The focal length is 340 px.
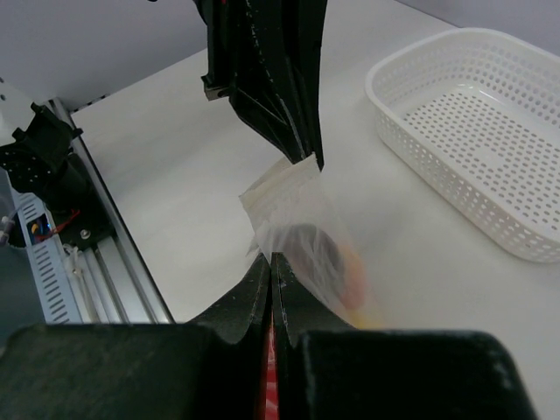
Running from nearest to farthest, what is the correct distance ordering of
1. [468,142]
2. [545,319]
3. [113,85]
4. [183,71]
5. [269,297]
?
1. [269,297]
2. [545,319]
3. [468,142]
4. [183,71]
5. [113,85]

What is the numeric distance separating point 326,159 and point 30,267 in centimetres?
44.9

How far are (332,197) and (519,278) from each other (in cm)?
23.3

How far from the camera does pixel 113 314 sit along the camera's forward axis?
41.8cm

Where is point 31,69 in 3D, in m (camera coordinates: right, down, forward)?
(-0.475, -0.275, 0.649)

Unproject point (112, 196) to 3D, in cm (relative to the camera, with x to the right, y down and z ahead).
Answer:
(-25.7, -2.5, 52.3)

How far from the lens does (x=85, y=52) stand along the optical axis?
0.678 meters

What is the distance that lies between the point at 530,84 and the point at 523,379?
0.390 metres

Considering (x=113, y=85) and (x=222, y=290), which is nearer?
(x=222, y=290)

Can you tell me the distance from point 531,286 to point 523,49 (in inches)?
12.74

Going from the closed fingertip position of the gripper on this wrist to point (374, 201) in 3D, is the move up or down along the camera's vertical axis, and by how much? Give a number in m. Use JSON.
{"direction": "up", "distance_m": 0.035}

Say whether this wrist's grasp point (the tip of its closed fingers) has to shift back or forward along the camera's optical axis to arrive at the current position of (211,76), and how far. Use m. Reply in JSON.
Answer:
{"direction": "forward", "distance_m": 0.096}

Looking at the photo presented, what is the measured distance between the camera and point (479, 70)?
0.524 metres

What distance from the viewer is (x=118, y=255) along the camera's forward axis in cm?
46.5

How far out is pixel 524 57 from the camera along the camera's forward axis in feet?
1.533

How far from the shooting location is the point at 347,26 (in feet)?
2.297

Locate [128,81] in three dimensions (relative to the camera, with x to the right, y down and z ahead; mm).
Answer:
(-340, -294, 762)

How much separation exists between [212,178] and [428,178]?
0.302m

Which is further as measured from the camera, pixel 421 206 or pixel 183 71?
pixel 183 71

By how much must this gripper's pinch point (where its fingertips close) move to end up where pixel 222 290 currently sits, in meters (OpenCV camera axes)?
(-0.065, 0.074, 0.265)

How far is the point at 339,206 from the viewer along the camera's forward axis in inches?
17.99

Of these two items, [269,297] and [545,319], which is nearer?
[269,297]

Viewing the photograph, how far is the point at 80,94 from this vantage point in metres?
0.727

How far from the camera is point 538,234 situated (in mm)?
313

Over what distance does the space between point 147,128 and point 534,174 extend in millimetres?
596

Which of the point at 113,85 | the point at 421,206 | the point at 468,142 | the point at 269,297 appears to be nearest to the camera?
the point at 269,297

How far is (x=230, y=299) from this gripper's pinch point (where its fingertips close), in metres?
0.057
